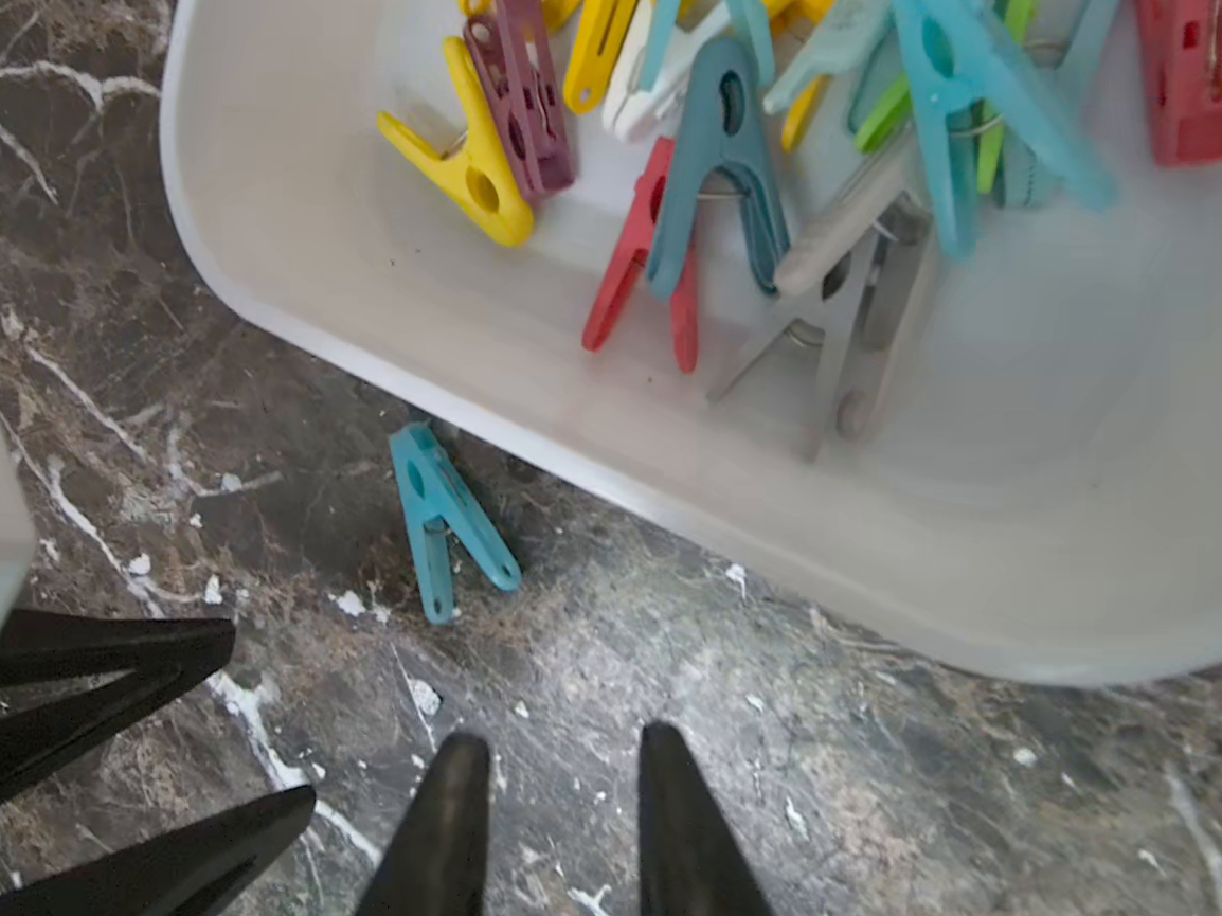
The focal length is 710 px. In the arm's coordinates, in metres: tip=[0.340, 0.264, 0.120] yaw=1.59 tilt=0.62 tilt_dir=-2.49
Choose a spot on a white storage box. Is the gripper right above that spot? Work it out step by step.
White storage box: at (1200, 374)
Spot straight below the gripper: (713, 574)
Gap right in the image: about 0.100 m
Gap up in the image: about 0.051 m
Image right, in the arm's axes = (cos(yaw), sin(yaw)) = (cos(1.59), sin(1.59)) = (-0.019, 1.000)
Image up, in the arm's axes = (-sin(yaw), cos(yaw)) = (-1.000, -0.019)
Move = gap right * image right + gap up * image up = 0.100 * (-0.019, 1.000) + 0.051 * (-1.000, -0.019) = (-0.053, 0.099) m
New position = tip + move = (0.340, 0.264) + (-0.053, 0.099) = (0.287, 0.363) m
Length of the move = sqrt((-0.053)^2 + 0.099^2) = 0.112 m
Lined up (within 0.02 m)? 0.112 >= 0.02, so no
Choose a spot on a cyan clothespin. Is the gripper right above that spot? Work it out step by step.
Cyan clothespin: at (437, 502)
Spot straight below the gripper: (713, 574)
Gap right in the image: about -0.080 m
Gap up in the image: about 0.015 m
Image right, in the arm's axes = (cos(yaw), sin(yaw)) = (cos(1.59), sin(1.59)) = (-0.019, 1.000)
Image up, in the arm's axes = (-sin(yaw), cos(yaw)) = (-1.000, -0.019)
Move = gap right * image right + gap up * image up = -0.080 * (-0.019, 1.000) + 0.015 * (-1.000, -0.019) = (-0.013, -0.080) m
New position = tip + move = (0.340, 0.264) + (-0.013, -0.080) = (0.327, 0.184) m
Length of the move = sqrt((-0.013)^2 + (-0.080)^2) = 0.081 m
Lined up (within 0.02 m)? 0.081 >= 0.02, so no
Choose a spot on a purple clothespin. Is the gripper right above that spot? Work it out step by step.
Purple clothespin: at (508, 34)
Spot straight below the gripper: (713, 574)
Gap right in the image: about -0.049 m
Gap up in the image: about 0.133 m
Image right, in the arm's axes = (cos(yaw), sin(yaw)) = (cos(1.59), sin(1.59)) = (-0.019, 1.000)
Image up, in the arm's axes = (-sin(yaw), cos(yaw)) = (-1.000, -0.019)
Move = gap right * image right + gap up * image up = -0.049 * (-0.019, 1.000) + 0.133 * (-1.000, -0.019) = (-0.132, -0.052) m
New position = tip + move = (0.340, 0.264) + (-0.132, -0.052) = (0.208, 0.212) m
Length of the move = sqrt((-0.132)^2 + (-0.052)^2) = 0.142 m
Lined up (within 0.02 m)? 0.142 >= 0.02, so no
